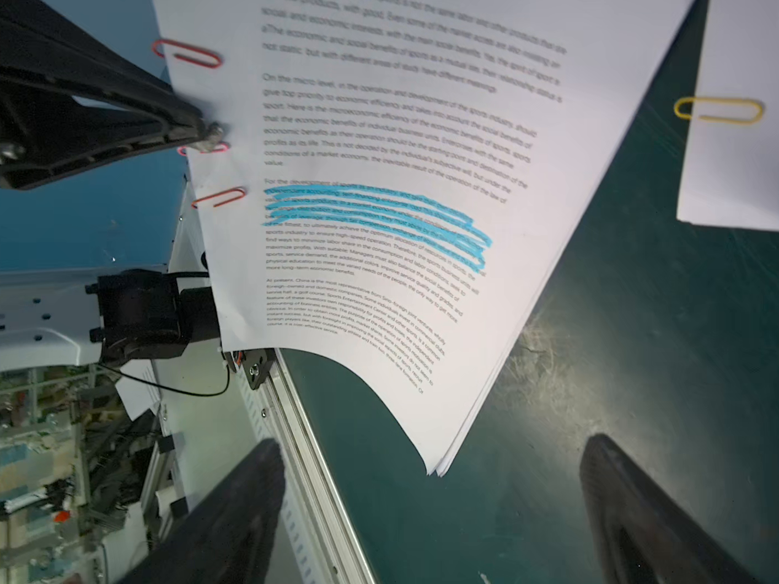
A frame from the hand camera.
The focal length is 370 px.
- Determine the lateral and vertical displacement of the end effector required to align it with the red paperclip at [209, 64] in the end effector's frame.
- 8.8 cm to the left / 8.4 cm up.
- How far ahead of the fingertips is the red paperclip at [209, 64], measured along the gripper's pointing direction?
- 10.0 cm.
